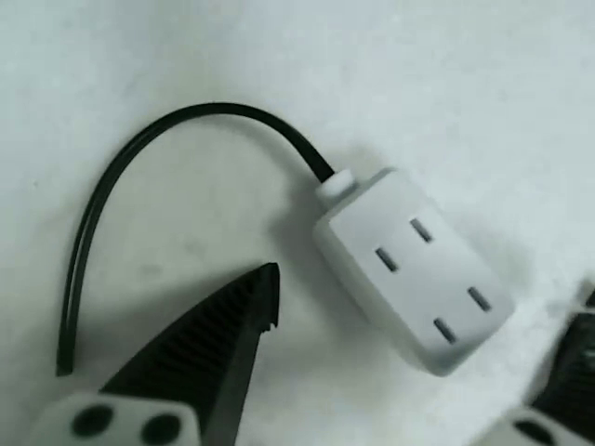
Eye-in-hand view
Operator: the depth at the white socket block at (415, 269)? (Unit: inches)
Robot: 4.0 inches.
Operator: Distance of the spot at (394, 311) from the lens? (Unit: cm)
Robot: 10.0 centimetres.
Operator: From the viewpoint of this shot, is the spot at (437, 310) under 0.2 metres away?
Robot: Yes.
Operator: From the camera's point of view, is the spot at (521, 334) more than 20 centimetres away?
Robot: No.
